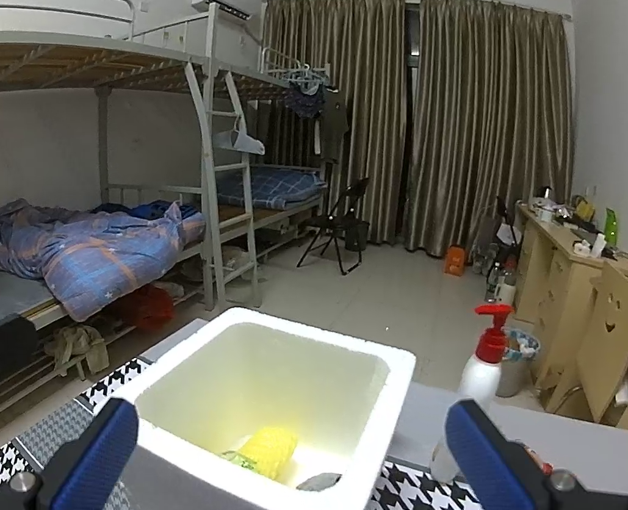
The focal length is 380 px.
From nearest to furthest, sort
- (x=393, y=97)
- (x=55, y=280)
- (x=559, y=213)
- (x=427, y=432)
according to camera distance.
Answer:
(x=427, y=432)
(x=55, y=280)
(x=559, y=213)
(x=393, y=97)

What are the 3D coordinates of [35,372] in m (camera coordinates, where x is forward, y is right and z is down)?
(1.147, -1.121, 0.446)

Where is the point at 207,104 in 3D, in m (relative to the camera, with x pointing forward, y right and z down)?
(1.628, -0.489, -0.727)

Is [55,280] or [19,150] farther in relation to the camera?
[19,150]

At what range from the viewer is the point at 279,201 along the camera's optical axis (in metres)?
2.673

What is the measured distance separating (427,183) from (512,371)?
2031 millimetres

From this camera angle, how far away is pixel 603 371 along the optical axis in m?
0.701

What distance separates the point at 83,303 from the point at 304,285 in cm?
149.0

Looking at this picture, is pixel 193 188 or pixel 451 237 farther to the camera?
pixel 451 237

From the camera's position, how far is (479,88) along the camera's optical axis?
103.85 inches

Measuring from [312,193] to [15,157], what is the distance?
2215mm

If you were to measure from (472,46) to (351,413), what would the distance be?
3.214 meters

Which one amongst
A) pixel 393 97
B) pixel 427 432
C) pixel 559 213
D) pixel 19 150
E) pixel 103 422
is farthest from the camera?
pixel 393 97

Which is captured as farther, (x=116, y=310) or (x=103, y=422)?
(x=116, y=310)

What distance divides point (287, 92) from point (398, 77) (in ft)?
3.421

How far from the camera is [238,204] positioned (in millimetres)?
2595

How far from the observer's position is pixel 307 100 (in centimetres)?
243.0

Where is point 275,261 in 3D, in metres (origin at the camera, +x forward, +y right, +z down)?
(2.737, -0.281, 0.046)

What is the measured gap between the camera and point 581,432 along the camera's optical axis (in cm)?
32.8

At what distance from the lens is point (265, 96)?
9.119 feet

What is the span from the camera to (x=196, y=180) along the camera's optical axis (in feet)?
9.217

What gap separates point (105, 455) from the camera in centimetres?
7.5

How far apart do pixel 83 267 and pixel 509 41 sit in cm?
324.1
